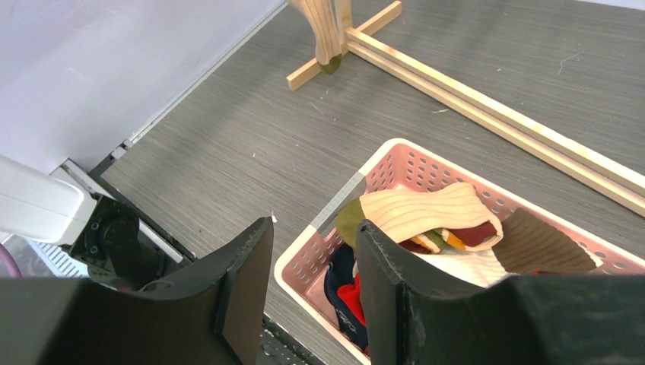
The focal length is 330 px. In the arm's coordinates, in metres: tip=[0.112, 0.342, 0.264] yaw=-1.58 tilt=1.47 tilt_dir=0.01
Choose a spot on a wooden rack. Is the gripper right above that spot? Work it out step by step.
Wooden rack: at (617, 182)
Going straight down, the gripper lands at: (365, 329)
Gap right in the image ~ 0.291 m
Gap up in the image ~ 0.132 m
Image right, in the arm's axes = (cos(yaw), sin(yaw)) = (cos(-1.58), sin(-1.58)) = (-0.009, -1.000)
Image up, in the arm's axes = (-sin(yaw), cos(yaw)) = (1.000, -0.009)
Move = gap right * image right + gap up * image up = 0.291 * (-0.009, -1.000) + 0.132 * (1.000, -0.009) = (0.129, -0.292) m
Goal = tip + move = (0.112, 0.342) + (0.129, -0.292) = (0.241, 0.050) m
Length of the move = sqrt(0.129**2 + (-0.292)**2) = 0.319 m
Lined up (within 0.02 m)? 0.319 >= 0.02, so no
